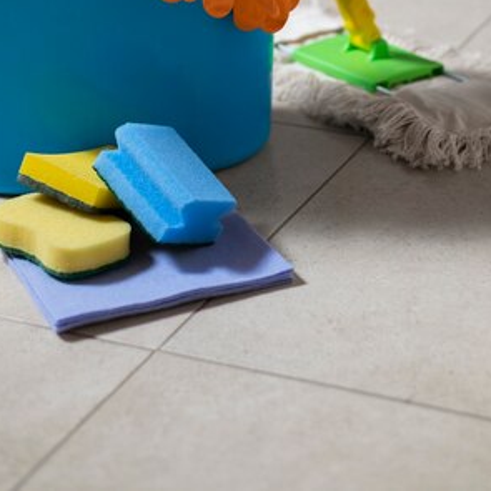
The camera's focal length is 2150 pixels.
<question>Of pixel column 122, row 15 and pixel column 406, row 19, which is a longer way from the camera?</question>
<answer>Pixel column 406, row 19.</answer>
<question>Distance of the purple cleaning cloth from the lens? Report lengths in m. Roughly is fine.</question>
<answer>Around 1.6 m.</answer>
<question>From the camera, how far is pixel column 57, row 177? Report lengths in m. Roughly is fine.</question>
<answer>Around 1.7 m.</answer>
